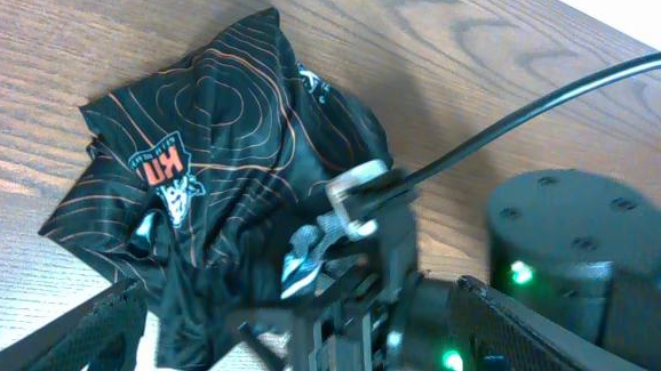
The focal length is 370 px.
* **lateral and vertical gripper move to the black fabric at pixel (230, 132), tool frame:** left by 1.9 in / down by 1.0 in
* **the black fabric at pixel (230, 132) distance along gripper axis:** 7.2 in
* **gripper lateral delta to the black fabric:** left by 1.9 in
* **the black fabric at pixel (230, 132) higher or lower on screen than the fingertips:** higher
